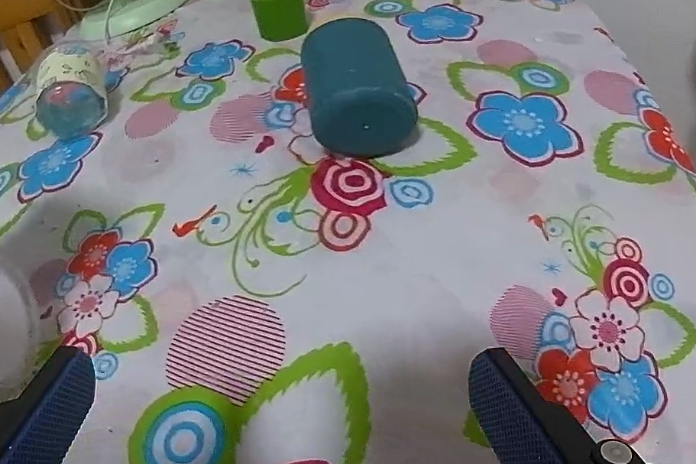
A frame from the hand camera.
Suppose the teal cylinder at <357, 91> were placed in the green cup at <279, 11>'s spot. Would it appear smaller in the camera image than it does now?

yes

Making a collage where they overlap and the real depth order is kept, which of the teal cylinder at <357, 91> or the green cup at <279, 11> goes in front?

the teal cylinder

